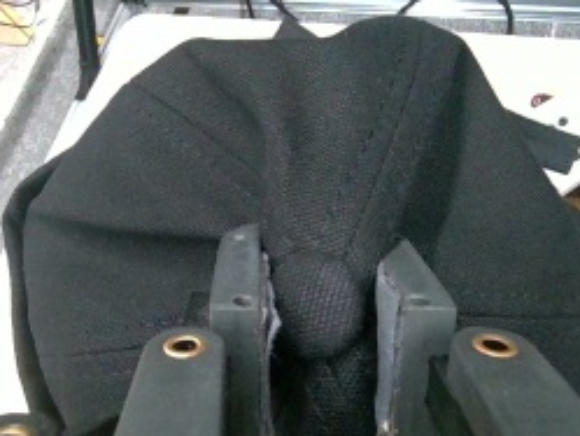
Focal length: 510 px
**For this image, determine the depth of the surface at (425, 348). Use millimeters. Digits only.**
86

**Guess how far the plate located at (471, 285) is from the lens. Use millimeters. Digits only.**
not visible

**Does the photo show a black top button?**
yep

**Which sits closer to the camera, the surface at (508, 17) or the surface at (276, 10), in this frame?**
surface at (508, 17)

